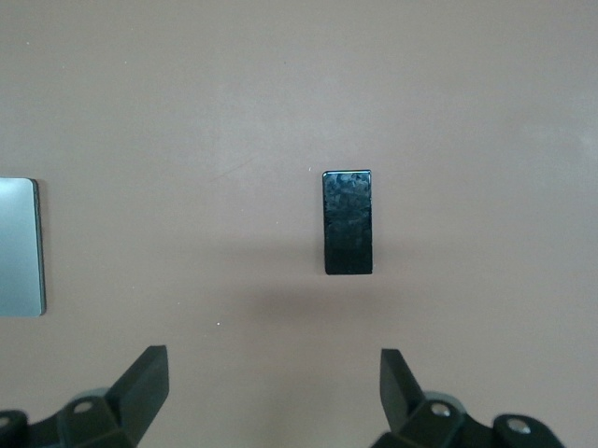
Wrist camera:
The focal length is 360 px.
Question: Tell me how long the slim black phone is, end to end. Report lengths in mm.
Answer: 154

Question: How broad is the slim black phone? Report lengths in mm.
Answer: 71

